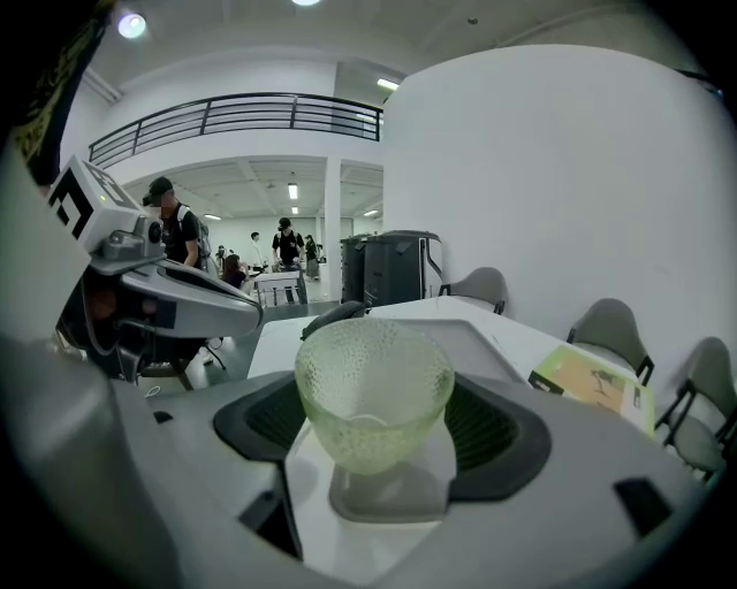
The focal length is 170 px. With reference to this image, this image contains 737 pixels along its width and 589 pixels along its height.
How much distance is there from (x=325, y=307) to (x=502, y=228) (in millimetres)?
2468

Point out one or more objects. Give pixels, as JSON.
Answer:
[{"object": "pale green textured glass cup", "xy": [375, 390]}]

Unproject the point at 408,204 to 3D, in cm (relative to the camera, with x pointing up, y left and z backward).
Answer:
(117.7, -48.2, -217.2)

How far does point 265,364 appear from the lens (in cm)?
28.9

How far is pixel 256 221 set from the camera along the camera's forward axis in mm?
4633

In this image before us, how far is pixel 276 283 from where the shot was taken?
2626mm

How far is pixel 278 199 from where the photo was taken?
14.499ft

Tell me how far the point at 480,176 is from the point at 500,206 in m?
0.338

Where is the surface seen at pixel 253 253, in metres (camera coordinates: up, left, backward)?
(1.205, 3.774, -4.850)

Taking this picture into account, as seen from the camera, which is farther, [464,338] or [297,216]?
[297,216]

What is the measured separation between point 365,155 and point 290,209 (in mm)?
3455

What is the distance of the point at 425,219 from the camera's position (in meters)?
1.915

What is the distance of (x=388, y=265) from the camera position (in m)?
1.380

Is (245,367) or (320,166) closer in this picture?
(245,367)

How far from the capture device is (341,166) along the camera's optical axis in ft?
8.833

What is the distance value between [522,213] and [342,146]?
274.7 cm

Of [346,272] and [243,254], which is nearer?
[346,272]

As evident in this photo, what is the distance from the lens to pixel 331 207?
8.385ft
